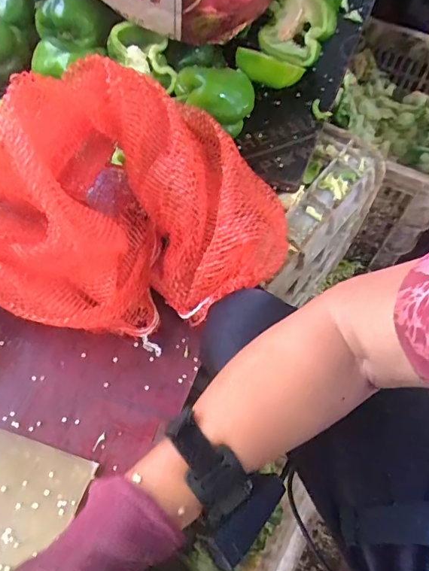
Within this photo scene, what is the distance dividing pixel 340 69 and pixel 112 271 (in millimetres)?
556

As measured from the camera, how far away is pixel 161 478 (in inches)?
10.30

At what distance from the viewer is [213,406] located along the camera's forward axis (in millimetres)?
281

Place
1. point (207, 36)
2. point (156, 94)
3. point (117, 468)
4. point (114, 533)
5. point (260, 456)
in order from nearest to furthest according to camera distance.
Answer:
point (114, 533) < point (260, 456) < point (117, 468) < point (156, 94) < point (207, 36)

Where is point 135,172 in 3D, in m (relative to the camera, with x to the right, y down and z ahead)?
(-0.083, -0.115, 0.450)

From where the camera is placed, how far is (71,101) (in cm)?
39.2

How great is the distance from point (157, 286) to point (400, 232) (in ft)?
1.74

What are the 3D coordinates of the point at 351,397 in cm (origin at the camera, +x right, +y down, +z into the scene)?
(9.3, 7.7, 28.8)

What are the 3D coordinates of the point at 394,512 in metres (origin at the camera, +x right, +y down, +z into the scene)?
(0.142, 0.181, 0.331)

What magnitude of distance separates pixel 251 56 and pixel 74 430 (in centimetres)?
49.9

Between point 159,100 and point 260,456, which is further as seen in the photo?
point 159,100

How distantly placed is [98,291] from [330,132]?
43.1cm

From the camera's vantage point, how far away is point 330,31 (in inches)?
26.45

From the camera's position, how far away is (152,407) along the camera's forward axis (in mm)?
413

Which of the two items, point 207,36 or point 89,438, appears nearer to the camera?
point 89,438

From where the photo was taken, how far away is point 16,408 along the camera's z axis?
1.347 feet

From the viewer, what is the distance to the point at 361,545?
1.069 ft

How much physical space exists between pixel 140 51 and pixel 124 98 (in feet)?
0.62

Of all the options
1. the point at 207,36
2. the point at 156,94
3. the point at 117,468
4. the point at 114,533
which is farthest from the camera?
the point at 207,36

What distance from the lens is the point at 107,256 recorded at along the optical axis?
15.85 inches

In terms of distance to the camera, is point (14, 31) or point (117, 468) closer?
point (117, 468)

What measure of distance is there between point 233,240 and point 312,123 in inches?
11.68

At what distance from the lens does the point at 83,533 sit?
235 millimetres
